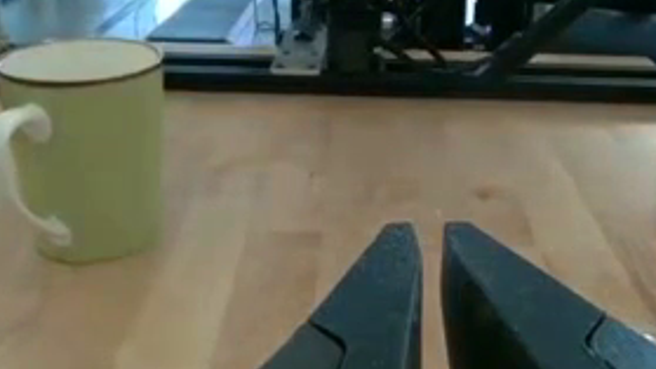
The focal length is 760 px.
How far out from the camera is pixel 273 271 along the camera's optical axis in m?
0.467

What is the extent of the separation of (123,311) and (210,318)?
48 millimetres

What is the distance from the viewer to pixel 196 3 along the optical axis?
411.1 cm

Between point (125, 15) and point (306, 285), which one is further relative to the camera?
point (125, 15)

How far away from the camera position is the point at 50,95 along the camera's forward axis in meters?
0.417

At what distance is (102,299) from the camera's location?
1.437ft

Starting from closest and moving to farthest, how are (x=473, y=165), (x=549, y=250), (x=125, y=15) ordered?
(x=549, y=250) < (x=473, y=165) < (x=125, y=15)

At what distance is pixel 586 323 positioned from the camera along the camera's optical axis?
74mm

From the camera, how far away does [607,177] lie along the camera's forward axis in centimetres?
59.3

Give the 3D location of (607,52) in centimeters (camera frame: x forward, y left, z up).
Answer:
(105.0, -39.6, 18.6)

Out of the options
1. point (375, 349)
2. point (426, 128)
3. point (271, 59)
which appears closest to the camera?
point (375, 349)

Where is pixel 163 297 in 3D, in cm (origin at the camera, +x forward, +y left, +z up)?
(44.1, 9.2, -6.3)

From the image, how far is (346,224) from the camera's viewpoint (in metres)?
0.521

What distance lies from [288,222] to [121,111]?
0.143 m

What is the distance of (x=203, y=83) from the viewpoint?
2.544 feet

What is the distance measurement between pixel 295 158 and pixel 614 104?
34.8 centimetres

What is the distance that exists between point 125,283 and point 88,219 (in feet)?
0.145

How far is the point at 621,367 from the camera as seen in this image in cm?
6.5

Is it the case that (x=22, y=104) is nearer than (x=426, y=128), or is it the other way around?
(x=22, y=104)

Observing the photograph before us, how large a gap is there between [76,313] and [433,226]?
0.759ft

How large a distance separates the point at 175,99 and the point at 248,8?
3.379m

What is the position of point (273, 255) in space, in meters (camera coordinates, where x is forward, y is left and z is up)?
(0.485, 0.033, -0.043)

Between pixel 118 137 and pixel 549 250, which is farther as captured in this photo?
pixel 549 250
